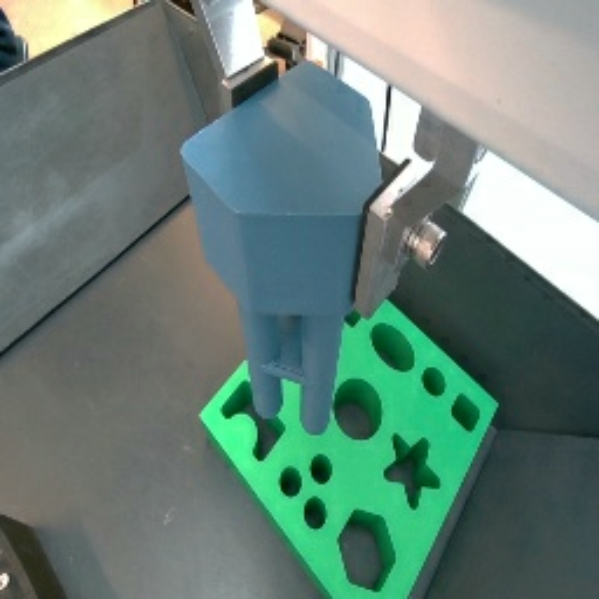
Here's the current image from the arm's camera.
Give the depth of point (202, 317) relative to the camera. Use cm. approx. 49.0 cm
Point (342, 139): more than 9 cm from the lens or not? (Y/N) Y
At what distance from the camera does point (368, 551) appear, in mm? approx. 377 mm
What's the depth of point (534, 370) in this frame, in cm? approx. 38.6 cm
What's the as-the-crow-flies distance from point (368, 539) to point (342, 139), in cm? approx. 34.6 cm
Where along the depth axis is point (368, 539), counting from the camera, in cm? approx. 38.2 cm
